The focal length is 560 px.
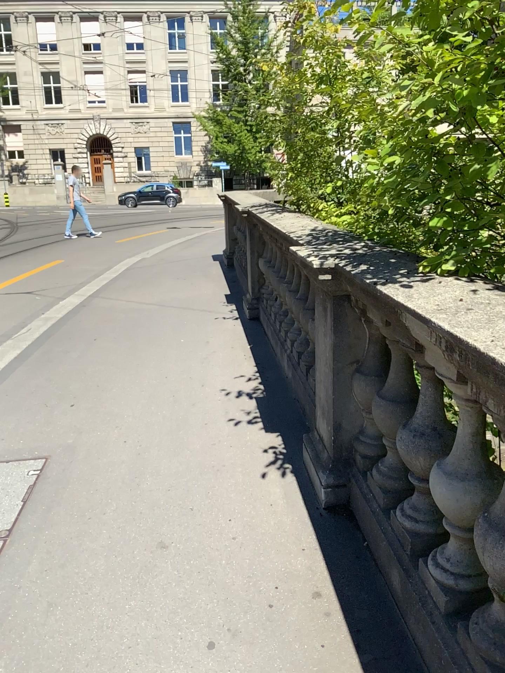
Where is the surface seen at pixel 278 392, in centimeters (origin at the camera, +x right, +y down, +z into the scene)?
(17, 38, 371)

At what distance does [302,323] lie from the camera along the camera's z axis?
334 cm

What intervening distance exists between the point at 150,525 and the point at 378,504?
93cm

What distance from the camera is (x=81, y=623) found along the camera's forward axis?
183cm

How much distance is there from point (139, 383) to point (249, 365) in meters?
0.85

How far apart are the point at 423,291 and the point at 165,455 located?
1.83m

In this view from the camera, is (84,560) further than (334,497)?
No

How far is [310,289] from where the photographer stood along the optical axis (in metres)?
2.68

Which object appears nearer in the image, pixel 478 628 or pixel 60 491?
pixel 478 628

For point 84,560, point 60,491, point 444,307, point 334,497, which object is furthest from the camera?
point 60,491

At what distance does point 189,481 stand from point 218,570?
2.13 ft

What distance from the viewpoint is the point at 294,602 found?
1874 millimetres

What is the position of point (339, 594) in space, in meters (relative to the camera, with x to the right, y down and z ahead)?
(0.29, 0.88, 1.90)

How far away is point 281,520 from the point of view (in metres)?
2.31

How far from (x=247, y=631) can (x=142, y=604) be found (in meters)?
0.38

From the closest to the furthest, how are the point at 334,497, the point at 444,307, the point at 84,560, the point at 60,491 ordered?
the point at 444,307
the point at 84,560
the point at 334,497
the point at 60,491

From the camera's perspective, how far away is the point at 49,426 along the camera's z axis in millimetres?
3332

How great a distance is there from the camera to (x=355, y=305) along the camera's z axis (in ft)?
7.30

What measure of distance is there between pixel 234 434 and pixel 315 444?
651mm

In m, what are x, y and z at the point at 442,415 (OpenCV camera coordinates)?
(0.58, 0.25, 1.73)

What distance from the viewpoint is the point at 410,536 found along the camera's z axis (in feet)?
5.88

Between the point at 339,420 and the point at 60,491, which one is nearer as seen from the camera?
the point at 339,420

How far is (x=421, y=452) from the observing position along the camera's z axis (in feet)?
5.61
